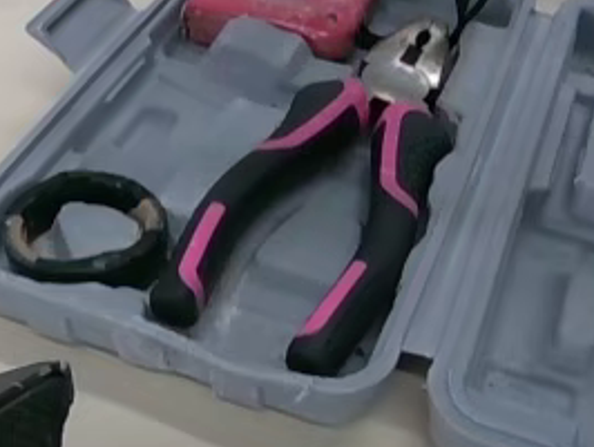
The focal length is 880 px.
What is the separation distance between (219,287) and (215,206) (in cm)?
2.1

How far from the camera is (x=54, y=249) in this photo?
233mm

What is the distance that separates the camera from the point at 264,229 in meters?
0.243

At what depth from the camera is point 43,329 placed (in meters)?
0.218

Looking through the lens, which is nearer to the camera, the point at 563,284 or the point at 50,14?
the point at 563,284

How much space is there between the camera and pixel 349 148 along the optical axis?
10.55 inches

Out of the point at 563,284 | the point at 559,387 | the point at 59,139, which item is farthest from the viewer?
the point at 59,139

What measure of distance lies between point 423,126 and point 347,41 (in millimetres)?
58

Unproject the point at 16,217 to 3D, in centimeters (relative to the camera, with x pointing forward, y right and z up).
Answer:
(23.2, -7.4, 0.1)

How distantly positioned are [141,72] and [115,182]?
0.181ft

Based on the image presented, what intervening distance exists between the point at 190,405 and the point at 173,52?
139 millimetres

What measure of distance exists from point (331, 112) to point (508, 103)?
57mm

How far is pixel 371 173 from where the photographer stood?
252 millimetres

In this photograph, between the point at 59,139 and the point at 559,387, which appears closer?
the point at 559,387

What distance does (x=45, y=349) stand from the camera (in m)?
0.219

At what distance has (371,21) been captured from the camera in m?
0.324

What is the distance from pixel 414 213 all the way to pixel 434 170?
0.079 ft

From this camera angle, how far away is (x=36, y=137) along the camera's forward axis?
9.76 inches

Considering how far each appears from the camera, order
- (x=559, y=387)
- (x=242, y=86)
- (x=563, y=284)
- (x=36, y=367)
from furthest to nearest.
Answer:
(x=242, y=86), (x=563, y=284), (x=559, y=387), (x=36, y=367)

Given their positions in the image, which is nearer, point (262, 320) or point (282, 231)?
point (262, 320)

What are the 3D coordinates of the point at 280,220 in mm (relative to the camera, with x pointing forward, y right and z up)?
(247, -5, 1)

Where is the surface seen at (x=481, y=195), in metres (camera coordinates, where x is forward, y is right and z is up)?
(0.245, 0.050, 0.007)

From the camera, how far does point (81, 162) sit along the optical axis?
10.10 inches
